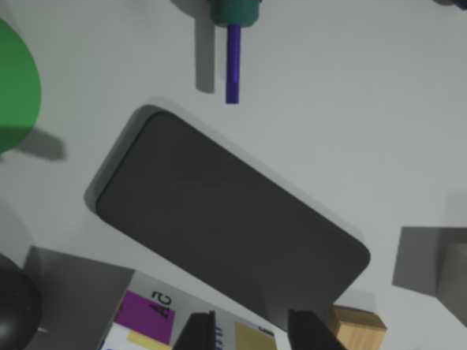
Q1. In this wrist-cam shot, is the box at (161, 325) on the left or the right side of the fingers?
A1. Going by the photo, left.

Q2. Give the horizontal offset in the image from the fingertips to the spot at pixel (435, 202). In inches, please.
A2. Best guess: 4.4 in right.

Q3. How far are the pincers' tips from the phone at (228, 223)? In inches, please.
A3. roughly 3.2 in

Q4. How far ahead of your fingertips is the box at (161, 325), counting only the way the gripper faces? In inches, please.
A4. Looks like 2.1 in.

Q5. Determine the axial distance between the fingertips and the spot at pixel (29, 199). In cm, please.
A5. 9.1 cm in the pointing direction.

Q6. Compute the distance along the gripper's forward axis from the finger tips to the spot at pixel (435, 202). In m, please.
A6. 0.088 m ahead.

